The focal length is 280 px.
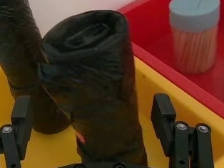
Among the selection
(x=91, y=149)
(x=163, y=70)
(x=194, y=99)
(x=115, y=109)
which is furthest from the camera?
(x=163, y=70)

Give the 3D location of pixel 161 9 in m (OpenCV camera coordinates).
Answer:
(0.069, -0.106, 0.400)

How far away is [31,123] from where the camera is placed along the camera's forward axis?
0.167m

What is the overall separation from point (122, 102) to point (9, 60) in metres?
0.127

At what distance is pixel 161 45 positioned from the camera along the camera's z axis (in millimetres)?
413

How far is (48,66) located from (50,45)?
12 mm

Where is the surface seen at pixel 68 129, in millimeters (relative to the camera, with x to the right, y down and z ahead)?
(-51, 53, 325)

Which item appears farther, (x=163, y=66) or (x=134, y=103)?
(x=163, y=66)

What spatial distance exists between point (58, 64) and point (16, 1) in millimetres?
110

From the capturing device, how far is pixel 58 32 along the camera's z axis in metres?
0.153

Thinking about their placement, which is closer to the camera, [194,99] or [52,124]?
[194,99]

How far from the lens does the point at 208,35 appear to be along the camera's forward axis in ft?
1.036

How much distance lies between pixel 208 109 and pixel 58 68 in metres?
0.129

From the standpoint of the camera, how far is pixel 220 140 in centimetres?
20.2

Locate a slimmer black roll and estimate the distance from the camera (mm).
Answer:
[1, 31], 222 mm

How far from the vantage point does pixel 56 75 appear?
0.476 ft

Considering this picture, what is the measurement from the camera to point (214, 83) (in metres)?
0.342

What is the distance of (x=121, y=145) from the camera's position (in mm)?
192
